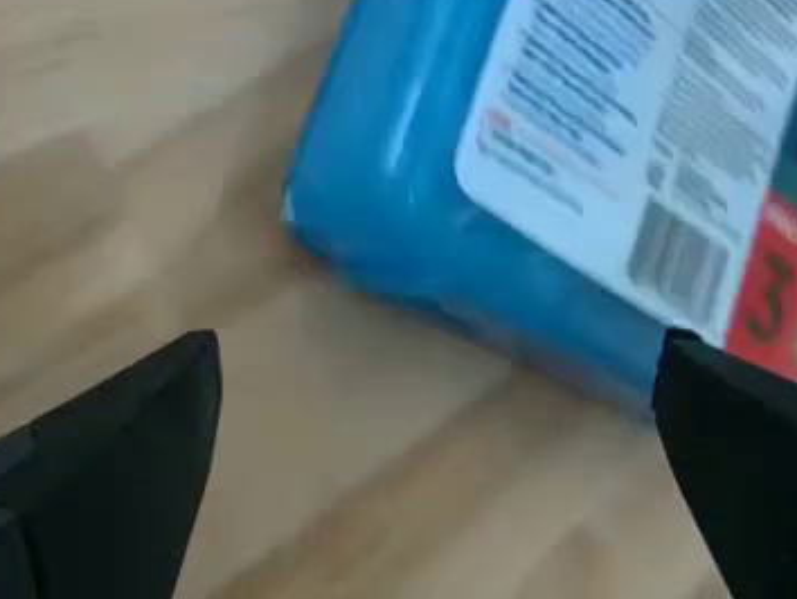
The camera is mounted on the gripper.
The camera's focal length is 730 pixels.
[request] whats the distance to the box at (x=638, y=95) from the gripper fingers
Use inches. Digits only.
[reply] 2.6
